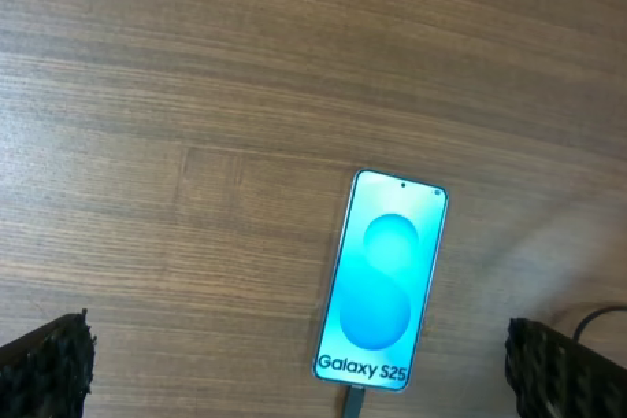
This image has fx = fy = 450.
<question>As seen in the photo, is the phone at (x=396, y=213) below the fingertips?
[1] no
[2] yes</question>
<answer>[1]</answer>
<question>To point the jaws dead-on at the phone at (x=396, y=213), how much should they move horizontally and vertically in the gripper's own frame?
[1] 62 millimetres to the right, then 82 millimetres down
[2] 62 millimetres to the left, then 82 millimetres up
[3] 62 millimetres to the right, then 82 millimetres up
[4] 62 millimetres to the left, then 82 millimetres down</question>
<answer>[1]</answer>
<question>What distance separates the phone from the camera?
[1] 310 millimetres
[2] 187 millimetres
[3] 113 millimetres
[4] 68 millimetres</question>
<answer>[1]</answer>
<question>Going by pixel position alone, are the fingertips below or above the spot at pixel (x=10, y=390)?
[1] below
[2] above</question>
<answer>[2]</answer>
